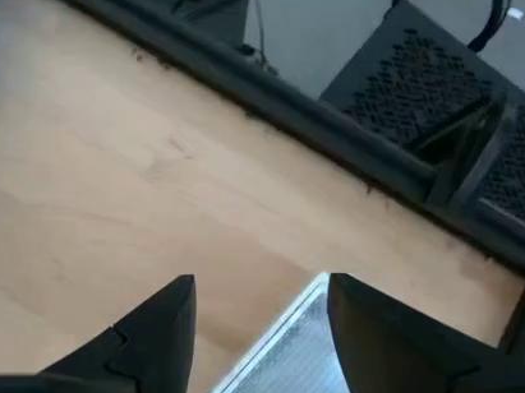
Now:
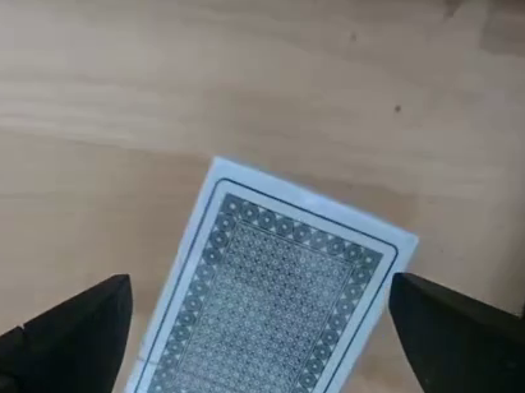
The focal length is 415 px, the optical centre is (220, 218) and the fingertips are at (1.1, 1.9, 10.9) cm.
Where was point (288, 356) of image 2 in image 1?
out of view
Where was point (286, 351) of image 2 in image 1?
[321, 392]
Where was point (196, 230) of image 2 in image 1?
[291, 313]
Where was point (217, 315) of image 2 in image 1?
[288, 363]
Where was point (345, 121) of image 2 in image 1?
[385, 279]
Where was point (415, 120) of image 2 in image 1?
[420, 293]
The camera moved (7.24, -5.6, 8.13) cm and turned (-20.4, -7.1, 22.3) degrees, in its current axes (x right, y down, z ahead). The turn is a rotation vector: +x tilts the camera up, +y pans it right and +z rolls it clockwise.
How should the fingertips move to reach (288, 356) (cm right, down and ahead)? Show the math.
Same point in image 1: out of view, so can't triangulate
Depth: about 13.7 cm
Right of the camera = (x - centre x) * depth / focal length = (288 - 220) * 13.7 / 415 = 2.2 cm
Down from the camera = (y - centre y) * depth / focal length = (356 - 218) * 13.7 / 415 = 4.6 cm
From the fingertips = (right, down, depth) - fingertips = (2.2, 4.6, 13.7) - (1.1, 1.9, 10.9) = (1.1, 2.7, 2.8) cm
If I closed now, would that point be between the fingertips? no
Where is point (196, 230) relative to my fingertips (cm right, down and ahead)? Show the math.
Same point in image 1: (291, 313)
Lens distortion: small
Corrected for the turn = (291, 313) rotated by (20.4, 7.1, -22.3) degrees = (347, 122)
Parallax in x = 347 - 196 = 151 px
Pixels from centre = 347 - 220 = 127 px
Depth = (focal length * move right - pixels from centre * move ahead) / parallax = (415 * 7.24 - 127 * 8.13) / 151 = (3004.6 - 1032.51) / 151 = 1972.09 / 151 = 13.1 cm
Right of the camera = (x - centre x) * depth / focal length = (196 - 220) * 13.1 / 415 = -0.8 cm
Down from the camera = (y - centre y) * depth / focal length = (230 - 218) * 13.1 / 415 = 0.4 cm
From the fingertips = (right, down, depth) - fingertips = (-0.8, 0.4, 13.1) - (1.1, 1.9, 10.9) = (-1.9, -1.5, 2.2) cm
If I closed now, would that point be between the fingertips? no
